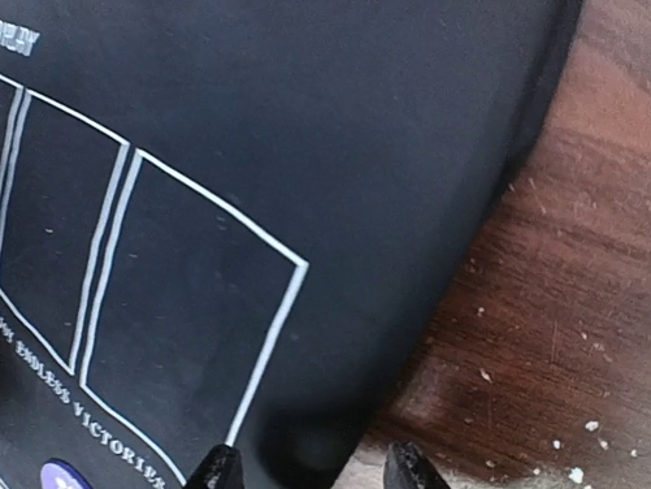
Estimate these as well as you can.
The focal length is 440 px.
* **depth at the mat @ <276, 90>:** 0.11 m
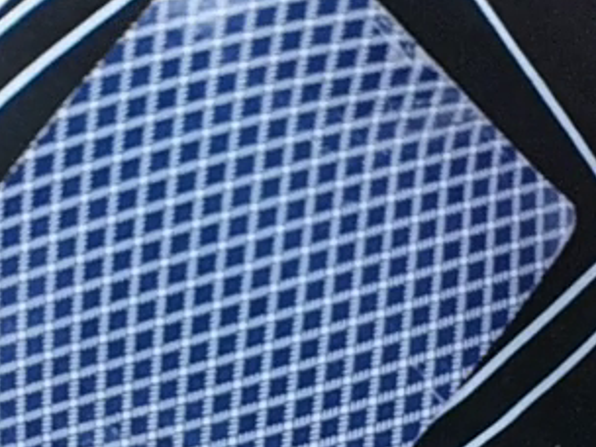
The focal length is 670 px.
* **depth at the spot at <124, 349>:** 0.08 m
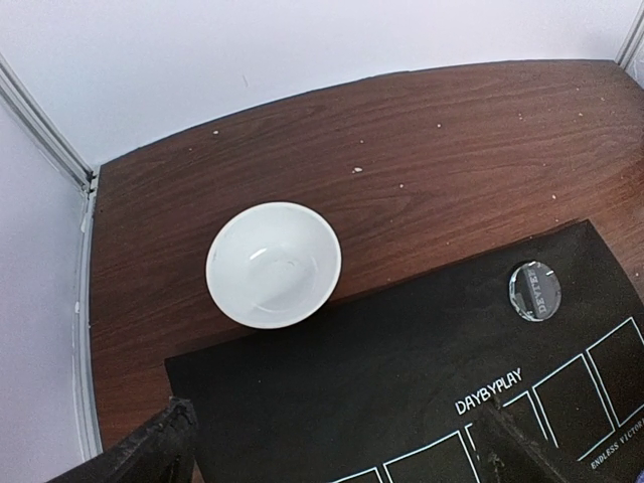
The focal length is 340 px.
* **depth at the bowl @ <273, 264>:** 0.32 m
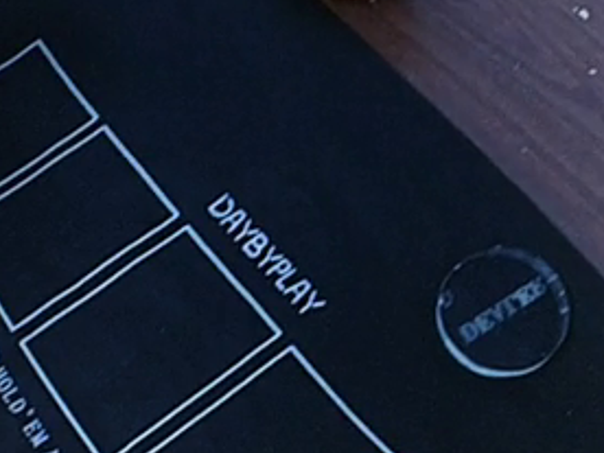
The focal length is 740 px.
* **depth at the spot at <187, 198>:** 0.36 m
